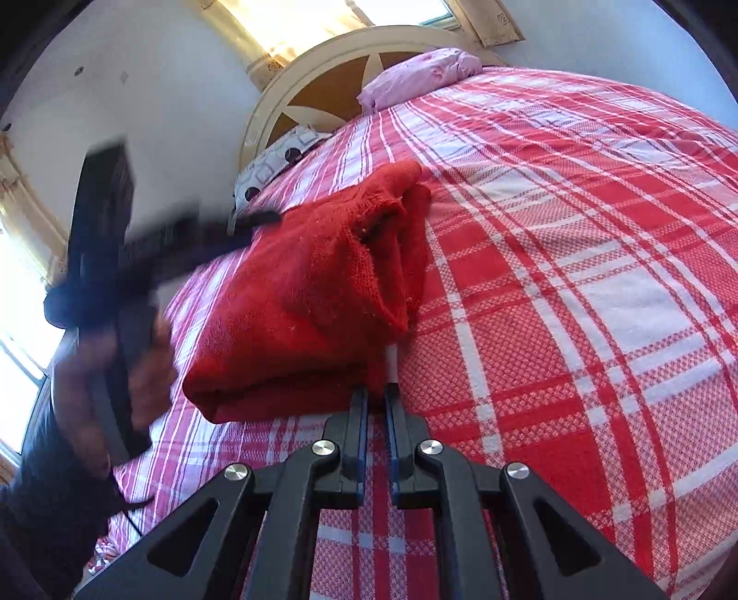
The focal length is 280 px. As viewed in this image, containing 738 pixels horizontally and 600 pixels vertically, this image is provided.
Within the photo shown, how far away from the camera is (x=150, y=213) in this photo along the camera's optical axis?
4.868 ft

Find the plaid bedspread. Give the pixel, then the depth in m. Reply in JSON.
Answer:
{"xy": [577, 277], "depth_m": 0.114}

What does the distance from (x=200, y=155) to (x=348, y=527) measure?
2.293 meters

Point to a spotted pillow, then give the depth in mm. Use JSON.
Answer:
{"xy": [277, 157], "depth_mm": 1164}

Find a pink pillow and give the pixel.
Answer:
(420, 69)

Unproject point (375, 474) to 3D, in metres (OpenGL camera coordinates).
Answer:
(0.002, -0.068, -0.109)

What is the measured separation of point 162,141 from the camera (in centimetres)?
139.5

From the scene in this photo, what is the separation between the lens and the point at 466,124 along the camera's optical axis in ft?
1.200

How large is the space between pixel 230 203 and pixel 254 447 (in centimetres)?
219.0

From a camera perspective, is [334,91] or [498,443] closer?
[498,443]

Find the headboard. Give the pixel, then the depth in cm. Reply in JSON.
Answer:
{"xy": [323, 93], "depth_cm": 124.1}

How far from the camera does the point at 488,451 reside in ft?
0.299

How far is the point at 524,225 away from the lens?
0.528 feet

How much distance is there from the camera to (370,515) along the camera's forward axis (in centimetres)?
9.7

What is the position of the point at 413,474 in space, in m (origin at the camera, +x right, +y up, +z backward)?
(0.012, -0.045, -0.072)

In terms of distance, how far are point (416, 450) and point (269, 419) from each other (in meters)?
0.127

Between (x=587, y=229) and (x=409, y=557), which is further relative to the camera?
(x=587, y=229)

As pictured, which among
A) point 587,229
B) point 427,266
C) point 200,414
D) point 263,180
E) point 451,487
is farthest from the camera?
point 263,180

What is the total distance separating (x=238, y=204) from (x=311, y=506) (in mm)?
1503

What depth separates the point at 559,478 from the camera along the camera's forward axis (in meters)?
0.069

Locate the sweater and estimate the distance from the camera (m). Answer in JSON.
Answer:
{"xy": [305, 305], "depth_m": 0.140}

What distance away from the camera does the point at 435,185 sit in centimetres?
27.1
